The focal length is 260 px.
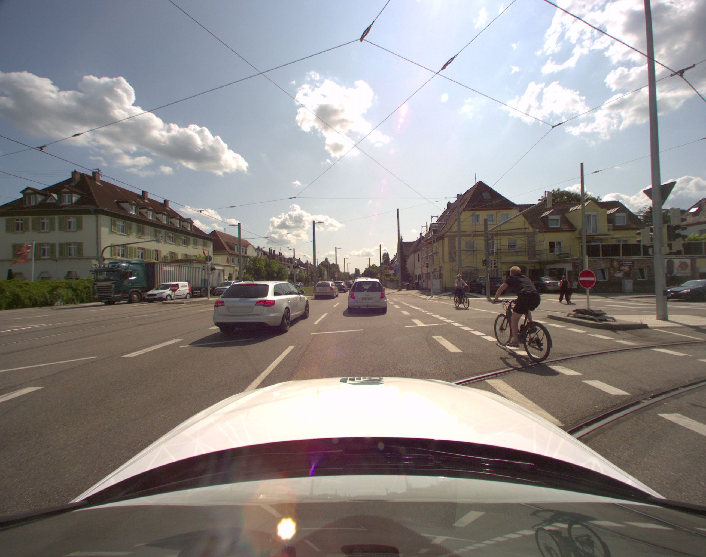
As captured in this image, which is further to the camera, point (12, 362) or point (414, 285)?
point (414, 285)

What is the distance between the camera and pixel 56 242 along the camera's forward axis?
3014cm

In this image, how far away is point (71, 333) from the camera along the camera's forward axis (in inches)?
328

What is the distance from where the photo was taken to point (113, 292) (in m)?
21.7

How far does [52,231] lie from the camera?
3016 centimetres

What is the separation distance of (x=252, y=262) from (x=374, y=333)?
63.4 meters

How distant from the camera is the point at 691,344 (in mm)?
5691

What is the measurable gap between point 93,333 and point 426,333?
10041mm

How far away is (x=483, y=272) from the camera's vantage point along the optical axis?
28.8 m

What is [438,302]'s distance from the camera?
17.4 meters

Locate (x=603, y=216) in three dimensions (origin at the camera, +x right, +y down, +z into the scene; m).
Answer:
(26.06, -6.30, 27.99)

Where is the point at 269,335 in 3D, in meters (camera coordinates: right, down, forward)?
(-2.29, 1.51, 6.86)

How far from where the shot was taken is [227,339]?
647cm

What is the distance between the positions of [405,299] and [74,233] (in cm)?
3773

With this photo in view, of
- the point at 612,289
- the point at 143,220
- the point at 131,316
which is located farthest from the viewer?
the point at 143,220

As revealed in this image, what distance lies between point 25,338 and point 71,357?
15.1ft

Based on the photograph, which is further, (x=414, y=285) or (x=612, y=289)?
(x=414, y=285)

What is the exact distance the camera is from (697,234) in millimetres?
32929

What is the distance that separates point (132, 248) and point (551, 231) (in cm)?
5045

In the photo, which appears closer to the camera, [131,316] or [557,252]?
[131,316]

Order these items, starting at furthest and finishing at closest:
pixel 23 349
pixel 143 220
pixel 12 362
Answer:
pixel 143 220, pixel 23 349, pixel 12 362

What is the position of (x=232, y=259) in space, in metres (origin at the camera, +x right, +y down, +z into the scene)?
(-28.74, -3.90, 60.36)

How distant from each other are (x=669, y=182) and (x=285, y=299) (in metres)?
12.8
